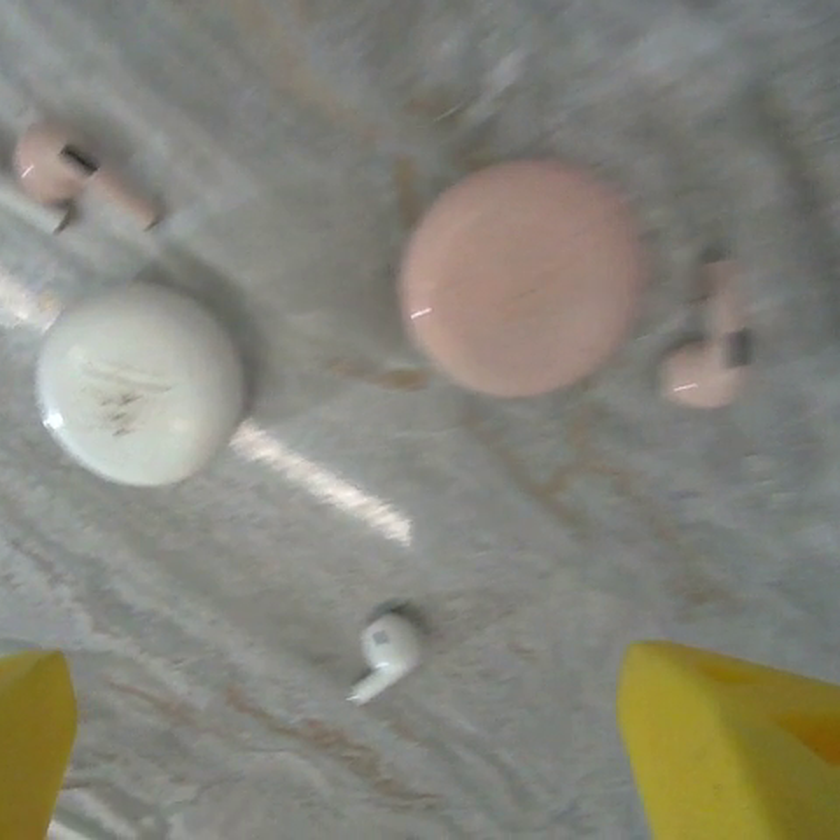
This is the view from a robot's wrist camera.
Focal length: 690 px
The pink earbud at (21, 170) stays where it is. Does the pink round charging case at (524, 277) need to be moved left or right to reach it? -> left
From the white round charging case at (140, 384), is the gripper toward the right or left edge of the image? -> right
For reaching the pink earbud at (21, 170), does the white round charging case at (140, 384) go up or down in the picture? -> up
Would the fingertips stop short of being level with the white round charging case at (140, 384) if the gripper moved 4 cm the way it points? -> yes
